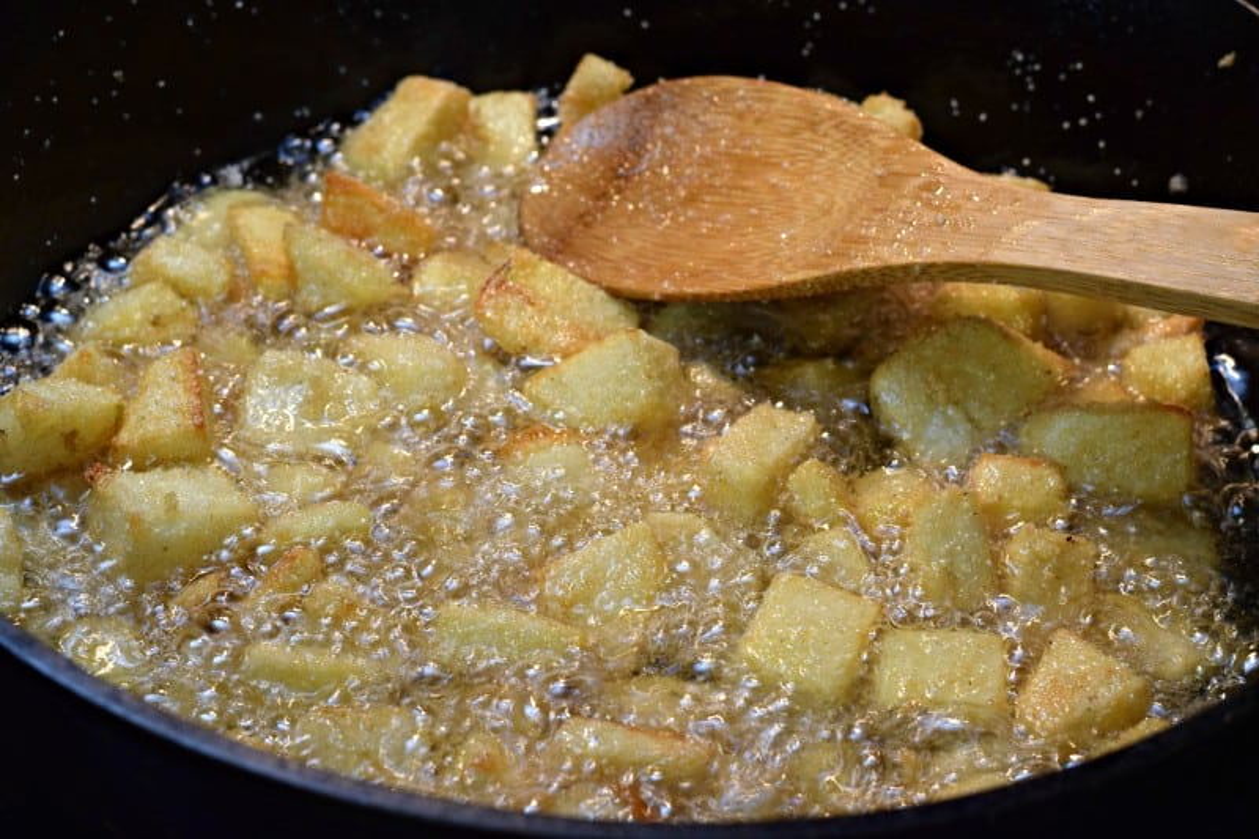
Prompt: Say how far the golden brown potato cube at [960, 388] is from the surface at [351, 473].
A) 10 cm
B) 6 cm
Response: A)

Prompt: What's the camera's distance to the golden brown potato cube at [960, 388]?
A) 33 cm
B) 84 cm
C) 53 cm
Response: A)

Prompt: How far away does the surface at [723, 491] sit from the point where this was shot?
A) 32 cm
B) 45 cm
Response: A)

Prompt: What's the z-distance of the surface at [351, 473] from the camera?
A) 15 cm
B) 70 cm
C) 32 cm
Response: C)

